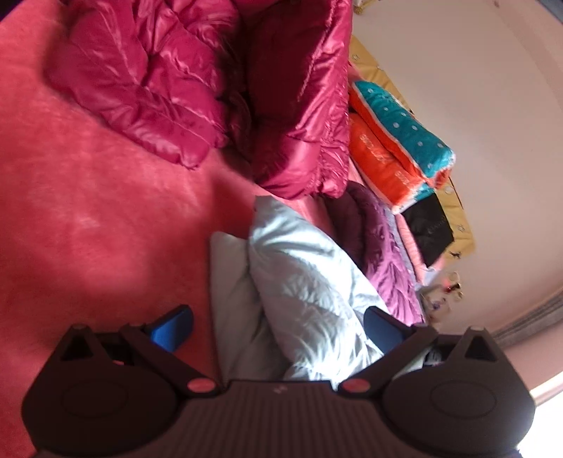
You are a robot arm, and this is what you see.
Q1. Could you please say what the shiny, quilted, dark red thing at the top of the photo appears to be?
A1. It appears to be a puffy, padded jacket or similar quilted item.

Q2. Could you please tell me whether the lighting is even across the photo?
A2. No, the light is uneven, with a very bright patch at the lower right and dimmer areas elsewhere.

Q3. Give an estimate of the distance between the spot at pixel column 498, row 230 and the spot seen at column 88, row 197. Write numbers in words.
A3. two hundred thirteen centimetres

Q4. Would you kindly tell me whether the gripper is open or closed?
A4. The gripper is open, with its two fingers spread well apart.

